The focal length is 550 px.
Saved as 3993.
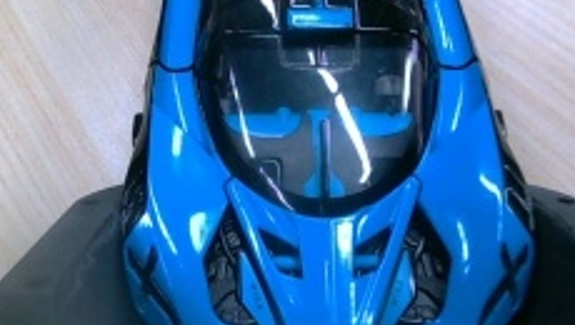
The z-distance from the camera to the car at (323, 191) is 88 millimeters.
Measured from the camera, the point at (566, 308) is 74 millimeters away.
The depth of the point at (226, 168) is 90 millimeters.
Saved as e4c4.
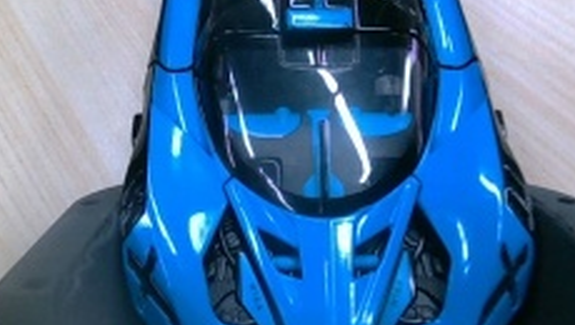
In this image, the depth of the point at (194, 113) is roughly 93 millimeters.
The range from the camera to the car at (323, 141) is 89 millimeters.
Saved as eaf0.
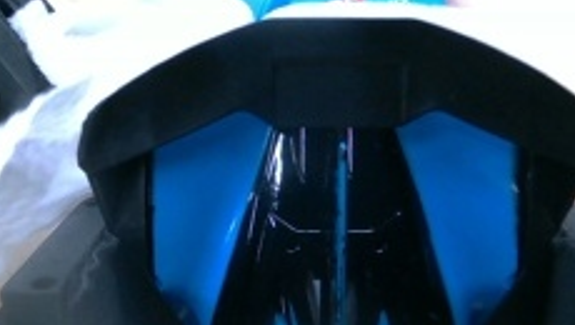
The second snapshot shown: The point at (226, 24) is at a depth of 91 millimeters.
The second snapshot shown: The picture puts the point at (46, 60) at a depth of 137 millimeters.
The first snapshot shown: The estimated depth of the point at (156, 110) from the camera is 90 millimeters.
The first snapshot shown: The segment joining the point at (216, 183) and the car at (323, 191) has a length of 17 millimeters.
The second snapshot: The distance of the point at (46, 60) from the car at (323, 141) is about 85 millimeters.
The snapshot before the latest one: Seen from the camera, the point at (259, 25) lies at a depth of 92 millimeters.
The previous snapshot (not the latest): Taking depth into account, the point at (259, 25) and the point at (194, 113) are 18 millimeters apart.
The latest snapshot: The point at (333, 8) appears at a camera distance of 265 millimeters.
